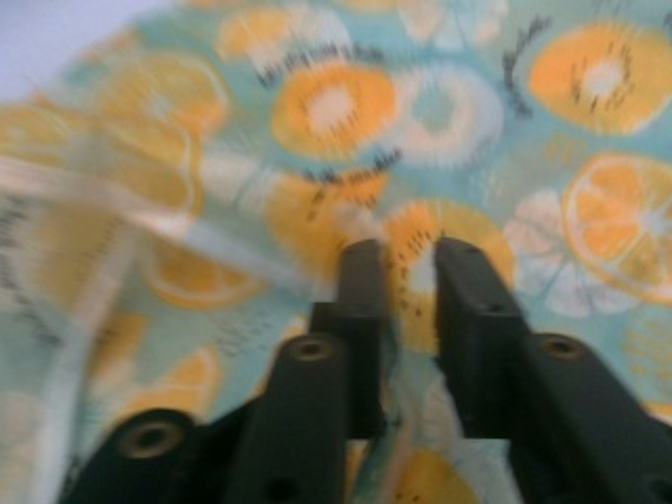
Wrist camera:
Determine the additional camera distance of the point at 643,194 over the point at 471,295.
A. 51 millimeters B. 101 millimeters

A

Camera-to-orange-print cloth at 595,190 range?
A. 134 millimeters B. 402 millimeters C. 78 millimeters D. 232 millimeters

A

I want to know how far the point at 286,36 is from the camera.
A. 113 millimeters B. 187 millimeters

B

